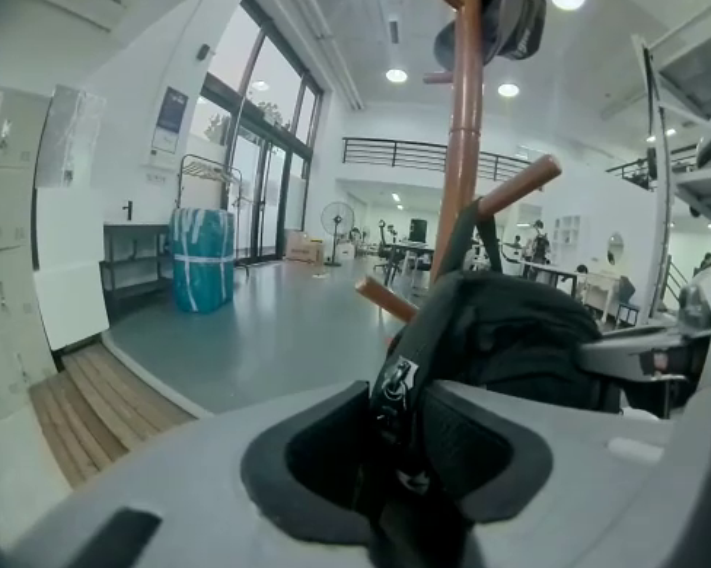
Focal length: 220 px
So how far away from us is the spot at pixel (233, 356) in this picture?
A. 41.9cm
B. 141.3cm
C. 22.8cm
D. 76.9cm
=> B
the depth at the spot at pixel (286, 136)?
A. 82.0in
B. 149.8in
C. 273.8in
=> B
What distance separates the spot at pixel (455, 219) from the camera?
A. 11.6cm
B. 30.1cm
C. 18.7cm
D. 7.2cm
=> C
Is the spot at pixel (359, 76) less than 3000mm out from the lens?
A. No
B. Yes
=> A
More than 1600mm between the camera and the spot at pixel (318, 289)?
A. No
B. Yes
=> B
